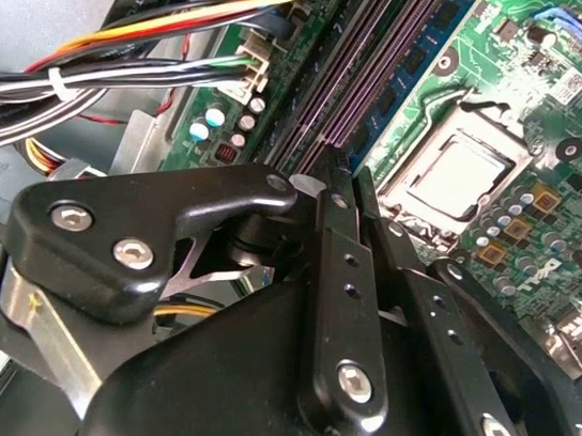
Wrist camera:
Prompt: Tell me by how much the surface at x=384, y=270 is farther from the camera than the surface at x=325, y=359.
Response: Around 4.4 centimetres deeper.

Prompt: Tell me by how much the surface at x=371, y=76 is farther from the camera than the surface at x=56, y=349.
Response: Around 9.1 centimetres deeper.

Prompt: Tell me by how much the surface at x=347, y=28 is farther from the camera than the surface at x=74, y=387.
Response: Around 7.9 centimetres deeper.

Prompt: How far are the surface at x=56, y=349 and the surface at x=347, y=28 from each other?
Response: Approximately 13.1 centimetres.

